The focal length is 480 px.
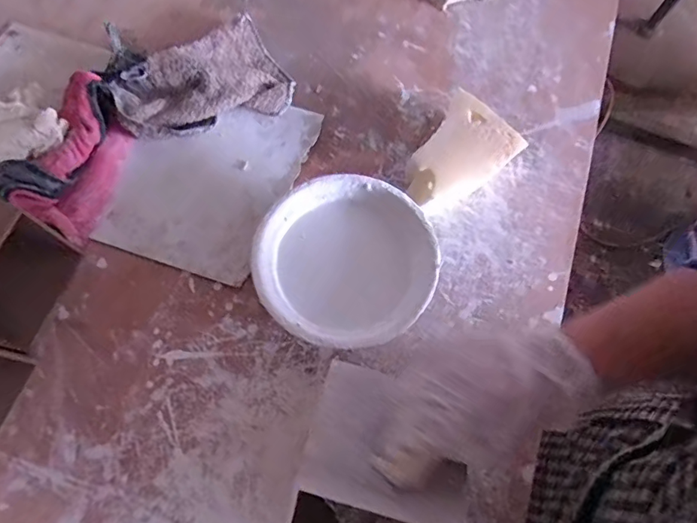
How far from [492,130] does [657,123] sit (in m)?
1.238

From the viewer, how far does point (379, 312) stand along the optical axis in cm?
45.7

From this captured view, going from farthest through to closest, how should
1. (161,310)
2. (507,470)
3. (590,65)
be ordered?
(590,65) > (161,310) > (507,470)

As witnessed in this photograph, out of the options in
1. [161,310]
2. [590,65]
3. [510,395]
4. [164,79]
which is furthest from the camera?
[590,65]

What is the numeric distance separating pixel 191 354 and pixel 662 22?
1.723m

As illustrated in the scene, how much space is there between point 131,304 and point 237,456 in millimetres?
187

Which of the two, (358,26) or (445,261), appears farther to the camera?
(358,26)

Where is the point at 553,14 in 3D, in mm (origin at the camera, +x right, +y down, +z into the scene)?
(277, -333, 645)

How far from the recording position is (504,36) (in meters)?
0.634

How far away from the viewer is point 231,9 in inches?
25.30

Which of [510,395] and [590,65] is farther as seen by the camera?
[590,65]

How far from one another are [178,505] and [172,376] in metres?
0.115

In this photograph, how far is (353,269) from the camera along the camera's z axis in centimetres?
47.7

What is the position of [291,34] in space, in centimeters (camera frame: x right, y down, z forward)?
(-7.5, -29.9, 62.8)

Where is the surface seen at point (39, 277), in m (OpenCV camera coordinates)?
(-0.309, 0.016, 0.477)

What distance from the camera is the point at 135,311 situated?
0.486m

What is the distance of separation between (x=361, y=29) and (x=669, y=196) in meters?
1.202

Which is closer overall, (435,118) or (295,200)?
(295,200)

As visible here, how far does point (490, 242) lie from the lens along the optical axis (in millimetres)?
525

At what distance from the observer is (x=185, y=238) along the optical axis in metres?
0.513

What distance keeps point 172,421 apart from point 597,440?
1.379 feet

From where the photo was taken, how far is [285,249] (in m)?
0.475

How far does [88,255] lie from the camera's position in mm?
496
